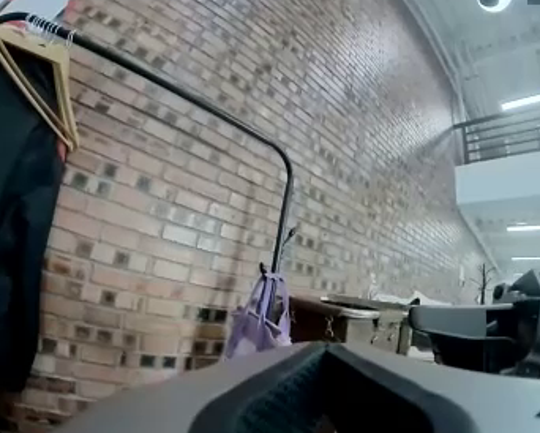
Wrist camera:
[request] how far the point at [427, 51] from the purple garment seen at [258, 313]
A: 446 centimeters
B: 4548 centimeters
C: 968 centimeters
D: 2098 centimeters
[reply] A: 446 centimeters
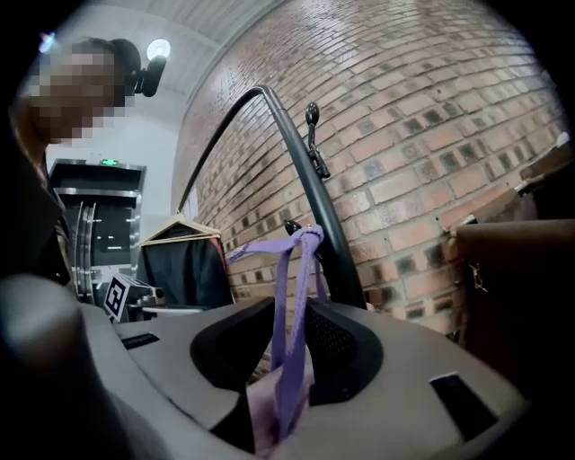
[request] how far the hook seen at [292, 227] from the pole seen at [310, 190]
A: 5 centimeters
B: 23 centimeters
C: 2 centimeters
D: 11 centimeters
[reply] A: 5 centimeters
